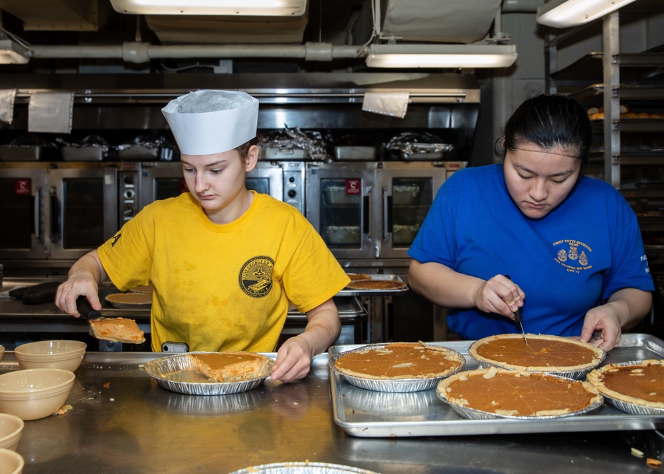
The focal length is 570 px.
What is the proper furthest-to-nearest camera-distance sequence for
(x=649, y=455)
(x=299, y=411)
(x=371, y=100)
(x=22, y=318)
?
(x=371, y=100)
(x=22, y=318)
(x=299, y=411)
(x=649, y=455)

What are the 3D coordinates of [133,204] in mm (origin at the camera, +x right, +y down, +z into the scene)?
(-1770, -293, 5105)

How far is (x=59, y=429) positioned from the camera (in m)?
1.26

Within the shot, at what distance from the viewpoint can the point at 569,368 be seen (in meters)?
1.47

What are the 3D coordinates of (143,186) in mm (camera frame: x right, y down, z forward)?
(-1683, -447, 5094)

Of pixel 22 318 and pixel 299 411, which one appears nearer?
pixel 299 411

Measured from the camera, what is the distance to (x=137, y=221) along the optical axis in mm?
1932

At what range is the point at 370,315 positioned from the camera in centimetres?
477

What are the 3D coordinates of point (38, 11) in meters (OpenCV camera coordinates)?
(-2.20, -1.68, 4.27)

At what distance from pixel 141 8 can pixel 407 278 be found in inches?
120

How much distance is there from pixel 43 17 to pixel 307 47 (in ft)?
6.81

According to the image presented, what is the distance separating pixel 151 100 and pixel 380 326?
9.17 ft

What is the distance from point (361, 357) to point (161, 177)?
390cm

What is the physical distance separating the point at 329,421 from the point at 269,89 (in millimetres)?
4137

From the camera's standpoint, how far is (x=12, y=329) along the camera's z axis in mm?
2861

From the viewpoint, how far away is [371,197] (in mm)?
5117

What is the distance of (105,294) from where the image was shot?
138 inches

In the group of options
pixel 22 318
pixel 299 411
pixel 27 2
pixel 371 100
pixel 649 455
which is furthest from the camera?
pixel 371 100

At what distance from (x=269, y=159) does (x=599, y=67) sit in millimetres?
2760

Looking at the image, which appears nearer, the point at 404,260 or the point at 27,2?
the point at 27,2

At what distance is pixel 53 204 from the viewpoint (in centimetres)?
509

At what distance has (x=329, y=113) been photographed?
539 centimetres

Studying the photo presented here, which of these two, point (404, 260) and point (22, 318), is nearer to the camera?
point (22, 318)
